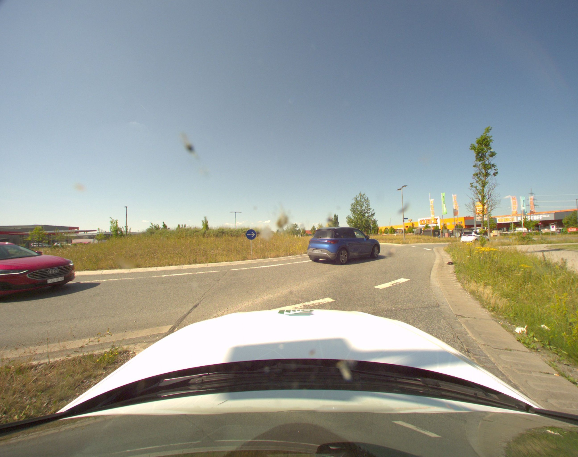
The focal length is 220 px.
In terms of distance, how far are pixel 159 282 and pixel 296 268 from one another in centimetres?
469

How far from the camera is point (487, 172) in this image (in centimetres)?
1089

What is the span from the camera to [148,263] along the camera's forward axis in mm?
10014

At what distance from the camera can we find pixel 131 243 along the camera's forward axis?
47.2 feet

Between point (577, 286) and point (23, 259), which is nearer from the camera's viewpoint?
point (577, 286)

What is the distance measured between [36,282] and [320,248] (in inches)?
344

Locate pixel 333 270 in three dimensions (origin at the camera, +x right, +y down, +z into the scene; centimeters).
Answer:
(146, 155, 790)

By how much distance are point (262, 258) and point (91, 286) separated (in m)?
6.53

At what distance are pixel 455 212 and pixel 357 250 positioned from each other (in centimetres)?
4727

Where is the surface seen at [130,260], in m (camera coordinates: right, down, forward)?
(-7.32, 1.48, 9.71)

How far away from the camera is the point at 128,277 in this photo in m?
7.70

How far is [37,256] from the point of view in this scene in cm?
637

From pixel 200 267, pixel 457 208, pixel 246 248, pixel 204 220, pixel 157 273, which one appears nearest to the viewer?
pixel 157 273

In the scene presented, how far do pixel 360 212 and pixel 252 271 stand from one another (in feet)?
155

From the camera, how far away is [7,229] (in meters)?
75.7

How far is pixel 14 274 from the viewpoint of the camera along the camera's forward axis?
5485 mm

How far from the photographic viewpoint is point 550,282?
496 centimetres

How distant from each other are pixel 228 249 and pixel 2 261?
8.46 meters

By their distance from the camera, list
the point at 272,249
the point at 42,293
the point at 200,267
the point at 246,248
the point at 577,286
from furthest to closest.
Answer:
the point at 246,248, the point at 272,249, the point at 200,267, the point at 42,293, the point at 577,286

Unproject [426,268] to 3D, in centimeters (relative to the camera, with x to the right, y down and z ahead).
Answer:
(476, 145, 768)

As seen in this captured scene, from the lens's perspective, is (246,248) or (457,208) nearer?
(246,248)

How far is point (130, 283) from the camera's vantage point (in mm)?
6712

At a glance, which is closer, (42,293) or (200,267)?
(42,293)
